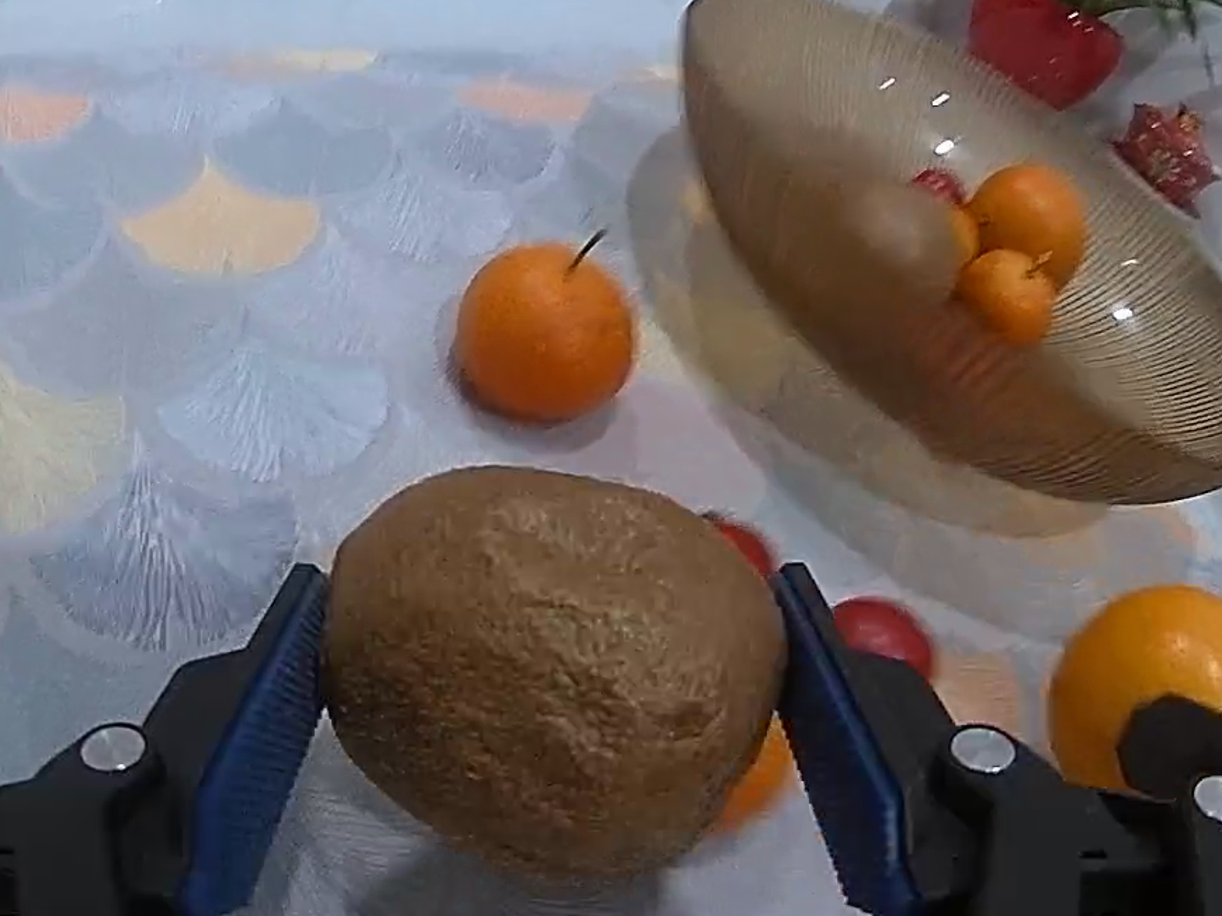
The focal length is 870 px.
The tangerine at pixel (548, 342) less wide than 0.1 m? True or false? True.
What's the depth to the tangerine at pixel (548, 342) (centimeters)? Estimated at 19.9 cm.
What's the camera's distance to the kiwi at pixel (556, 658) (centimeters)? I'd say 8.8 cm.
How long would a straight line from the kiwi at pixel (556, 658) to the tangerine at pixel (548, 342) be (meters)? The distance is about 0.117 m.
